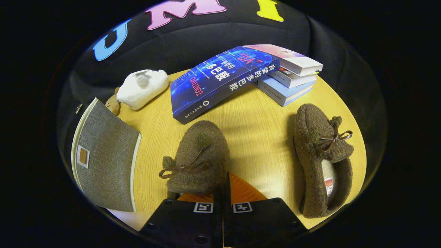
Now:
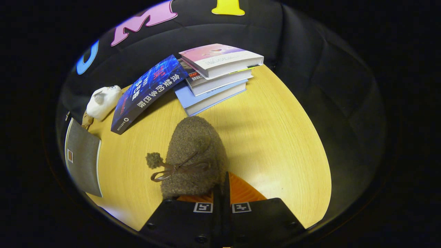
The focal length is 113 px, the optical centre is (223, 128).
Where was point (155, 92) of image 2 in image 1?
[252, 77]
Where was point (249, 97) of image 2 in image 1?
[316, 95]
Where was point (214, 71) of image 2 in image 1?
[304, 70]
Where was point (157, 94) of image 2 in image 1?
[252, 80]
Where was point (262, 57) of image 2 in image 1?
[322, 65]
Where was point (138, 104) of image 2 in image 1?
[230, 85]
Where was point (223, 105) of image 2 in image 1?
[303, 100]
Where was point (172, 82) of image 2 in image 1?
[268, 70]
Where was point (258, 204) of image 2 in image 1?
on the gripper
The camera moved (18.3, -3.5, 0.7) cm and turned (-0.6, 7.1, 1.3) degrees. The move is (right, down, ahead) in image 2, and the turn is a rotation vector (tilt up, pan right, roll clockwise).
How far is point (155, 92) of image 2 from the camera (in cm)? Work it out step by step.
Same point in image 1: (252, 77)
Lens distortion: too large to triangulate
Depth ≈ 20.8 cm
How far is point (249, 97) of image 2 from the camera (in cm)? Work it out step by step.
Same point in image 1: (316, 95)
Lens distortion: too large to triangulate
Depth ≈ 26.7 cm
